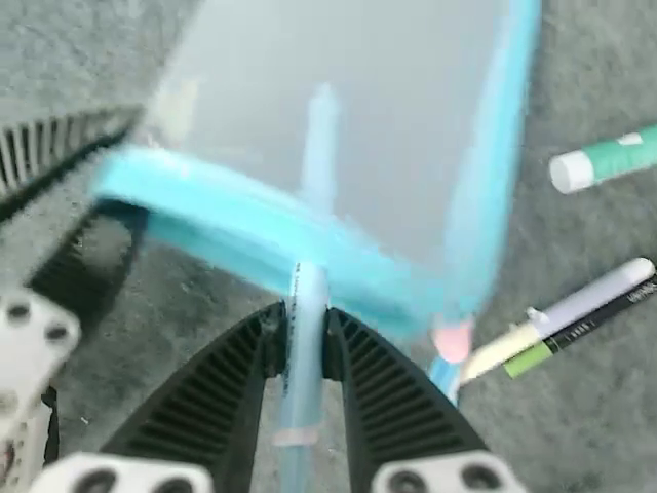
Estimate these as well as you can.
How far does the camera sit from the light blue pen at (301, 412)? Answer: approximately 12 cm
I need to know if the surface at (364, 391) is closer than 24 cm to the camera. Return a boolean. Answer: true
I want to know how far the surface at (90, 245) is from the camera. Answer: approximately 13 cm
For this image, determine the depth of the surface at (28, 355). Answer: approximately 11 cm
